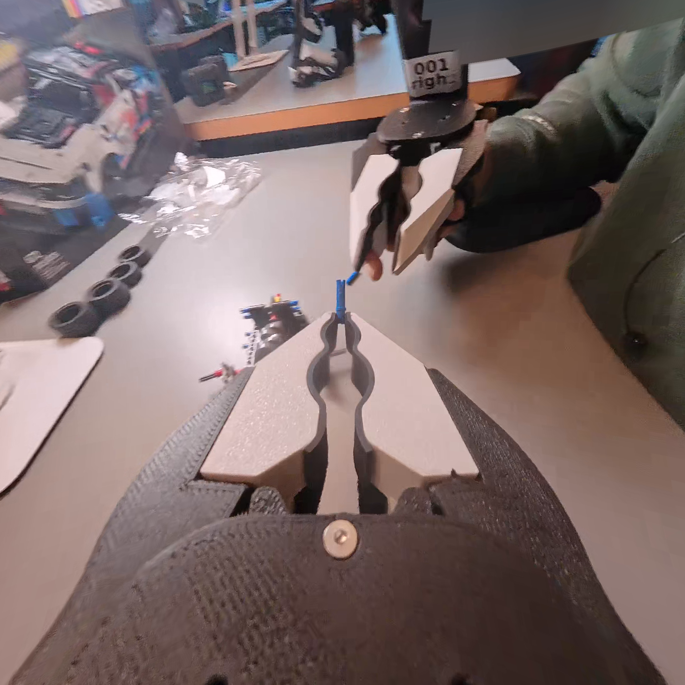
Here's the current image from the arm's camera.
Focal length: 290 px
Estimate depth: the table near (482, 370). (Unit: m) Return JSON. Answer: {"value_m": 0.24}
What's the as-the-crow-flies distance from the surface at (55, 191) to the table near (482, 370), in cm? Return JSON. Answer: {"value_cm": 58}
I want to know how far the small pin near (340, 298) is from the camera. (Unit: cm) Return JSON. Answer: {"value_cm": 15}
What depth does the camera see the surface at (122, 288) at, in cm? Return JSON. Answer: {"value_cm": 36}
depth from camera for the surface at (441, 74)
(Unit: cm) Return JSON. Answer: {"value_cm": 21}
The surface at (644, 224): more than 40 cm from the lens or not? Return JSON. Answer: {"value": false}
